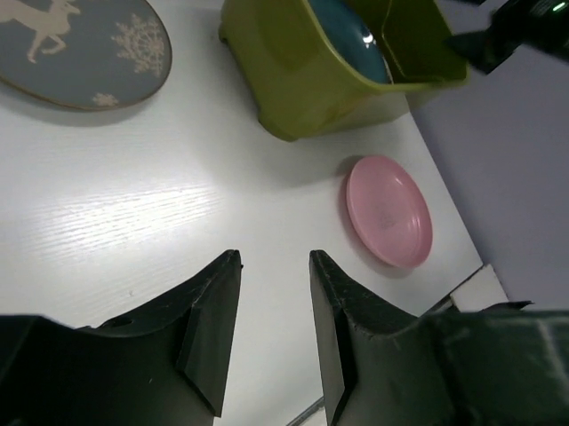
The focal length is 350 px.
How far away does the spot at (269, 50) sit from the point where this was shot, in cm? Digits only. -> 42.8
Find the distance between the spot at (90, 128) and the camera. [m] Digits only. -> 0.356
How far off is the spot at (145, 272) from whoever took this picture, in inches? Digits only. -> 13.3
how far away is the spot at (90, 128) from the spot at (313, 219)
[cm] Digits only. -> 29.1
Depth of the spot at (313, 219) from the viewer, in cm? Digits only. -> 48.9
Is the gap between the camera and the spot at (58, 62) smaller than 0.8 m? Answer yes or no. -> Yes
